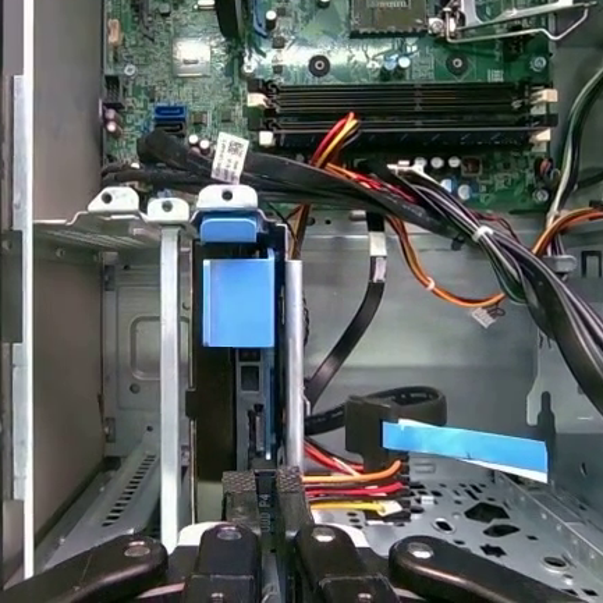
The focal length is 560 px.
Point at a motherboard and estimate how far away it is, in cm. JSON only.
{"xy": [258, 38], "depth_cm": 30.6}
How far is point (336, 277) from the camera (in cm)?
31.9
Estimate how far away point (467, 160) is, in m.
0.293
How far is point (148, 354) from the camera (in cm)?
32.1
